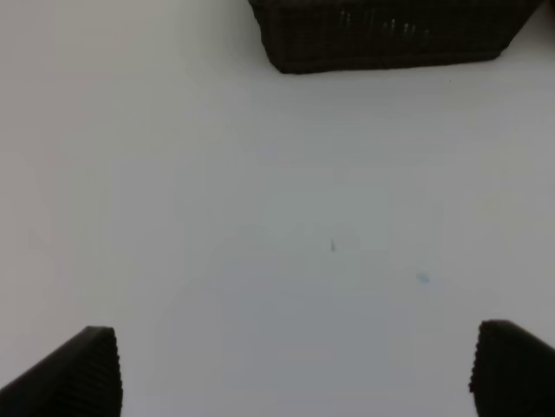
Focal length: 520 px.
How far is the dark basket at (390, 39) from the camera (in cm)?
49.3
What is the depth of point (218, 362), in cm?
36.5
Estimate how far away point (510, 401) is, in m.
0.10
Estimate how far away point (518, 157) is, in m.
0.47
